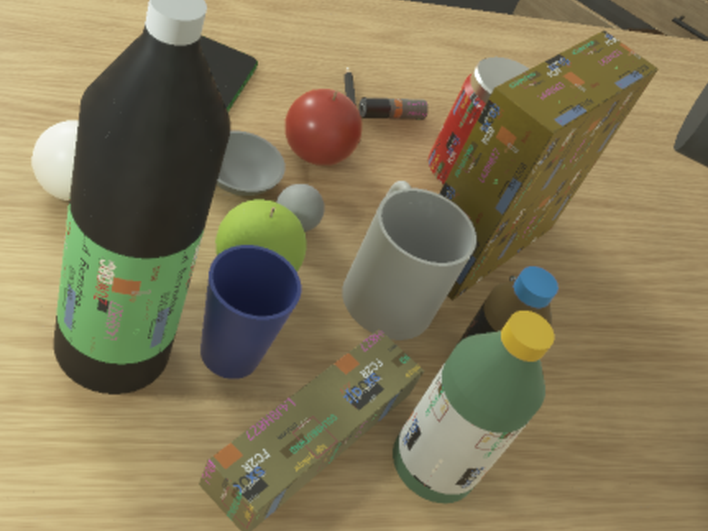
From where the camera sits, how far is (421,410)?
0.67 m

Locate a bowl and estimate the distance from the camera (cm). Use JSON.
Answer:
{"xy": [250, 165], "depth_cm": 86.6}

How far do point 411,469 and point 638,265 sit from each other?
37.6 centimetres

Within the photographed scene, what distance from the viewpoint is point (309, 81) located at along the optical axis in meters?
0.98

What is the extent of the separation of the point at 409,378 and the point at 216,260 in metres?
0.17

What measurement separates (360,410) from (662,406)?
0.971 ft

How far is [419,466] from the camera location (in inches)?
26.83

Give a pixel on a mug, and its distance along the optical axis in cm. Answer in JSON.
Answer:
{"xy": [401, 278], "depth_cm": 73.4}

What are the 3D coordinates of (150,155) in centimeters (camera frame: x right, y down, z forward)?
(-11.1, -6.0, 50.4)

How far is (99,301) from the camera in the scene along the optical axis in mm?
597

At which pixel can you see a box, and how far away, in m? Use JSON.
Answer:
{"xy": [541, 147], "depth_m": 0.705}

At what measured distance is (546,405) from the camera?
79.3 centimetres

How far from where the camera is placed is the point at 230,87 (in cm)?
92.4

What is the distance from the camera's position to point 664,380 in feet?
2.80

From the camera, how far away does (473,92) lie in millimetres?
865

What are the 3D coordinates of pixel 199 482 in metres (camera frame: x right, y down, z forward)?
(-0.107, 0.150, 0.648)
